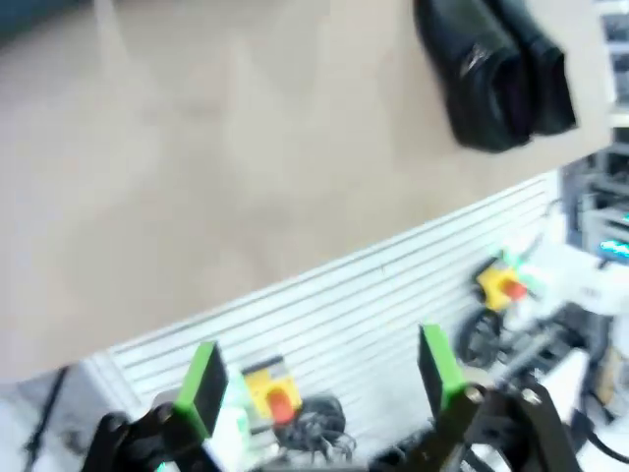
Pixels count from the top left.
[request] What's the range from the camera to pixel column 78, row 61 (mm)? Roughly is fine.
[reply] About 258 millimetres from the camera.
[request] Of pixel column 402, row 76 and pixel column 54, row 126, which has the smaller depth?
[reply] That's pixel column 54, row 126.
[request] Is the separation between pixel column 13, row 297 and the camera under 640 millimetres?
[reply] yes
[request] Pixel column 440, row 302 or pixel column 181, row 209, which one's closer?
[reply] Pixel column 181, row 209 is the nearer one.
[request] From pixel column 440, row 302, how far is pixel column 211, row 278 (mm)? Roughly is fine.
[reply] Approximately 491 millimetres.
[request] Can you tell how far pixel column 211, row 278 is from the camera (mm)? Roughly is fine.
[reply] It's about 369 millimetres away.
